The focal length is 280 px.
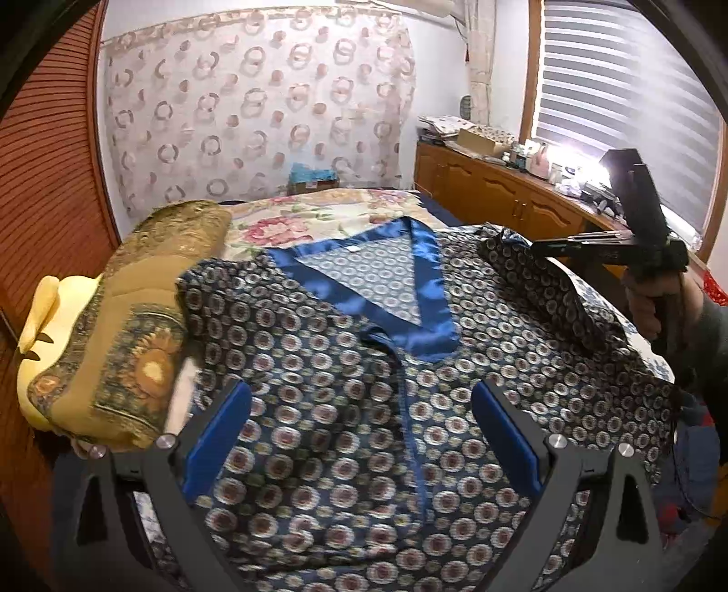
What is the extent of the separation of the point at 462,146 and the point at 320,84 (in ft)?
3.630

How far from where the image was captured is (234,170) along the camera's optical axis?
5.491ft

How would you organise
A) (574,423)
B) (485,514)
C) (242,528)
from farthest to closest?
(574,423) > (485,514) > (242,528)

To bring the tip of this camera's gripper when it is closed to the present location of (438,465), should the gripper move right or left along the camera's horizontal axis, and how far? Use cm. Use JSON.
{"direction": "right", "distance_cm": 5.4}

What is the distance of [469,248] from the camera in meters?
0.426

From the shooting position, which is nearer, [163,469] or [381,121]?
[163,469]

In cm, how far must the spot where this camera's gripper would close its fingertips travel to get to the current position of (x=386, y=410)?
8.4

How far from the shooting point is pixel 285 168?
1822mm

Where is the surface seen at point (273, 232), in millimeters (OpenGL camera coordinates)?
(-348, 283, -1048)

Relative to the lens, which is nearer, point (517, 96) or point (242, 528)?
point (242, 528)

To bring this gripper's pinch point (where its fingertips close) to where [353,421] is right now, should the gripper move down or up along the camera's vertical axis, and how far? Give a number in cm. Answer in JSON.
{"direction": "down", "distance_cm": 5.0}

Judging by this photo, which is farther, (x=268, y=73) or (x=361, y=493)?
(x=268, y=73)

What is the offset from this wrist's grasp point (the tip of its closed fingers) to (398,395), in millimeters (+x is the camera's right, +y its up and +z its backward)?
(29, -37, -78)

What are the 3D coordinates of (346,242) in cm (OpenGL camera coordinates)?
(-2.3, 9.0, -40.9)

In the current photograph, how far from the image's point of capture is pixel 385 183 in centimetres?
216.2

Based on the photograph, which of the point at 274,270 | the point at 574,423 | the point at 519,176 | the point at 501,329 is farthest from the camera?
the point at 519,176

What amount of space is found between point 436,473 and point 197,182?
2.121 m

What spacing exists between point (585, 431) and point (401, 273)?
0.286 m

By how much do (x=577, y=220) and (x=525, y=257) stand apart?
1.149 metres

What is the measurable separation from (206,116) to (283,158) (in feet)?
2.200

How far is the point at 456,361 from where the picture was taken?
24.4cm

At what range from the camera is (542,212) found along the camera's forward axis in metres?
1.214

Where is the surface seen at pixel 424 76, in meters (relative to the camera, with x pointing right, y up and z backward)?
(0.512, 1.844, -1.681)

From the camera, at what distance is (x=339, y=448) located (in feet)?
0.562

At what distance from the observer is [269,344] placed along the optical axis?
23.1cm

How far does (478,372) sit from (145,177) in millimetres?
2215

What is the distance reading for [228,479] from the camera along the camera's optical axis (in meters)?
0.134
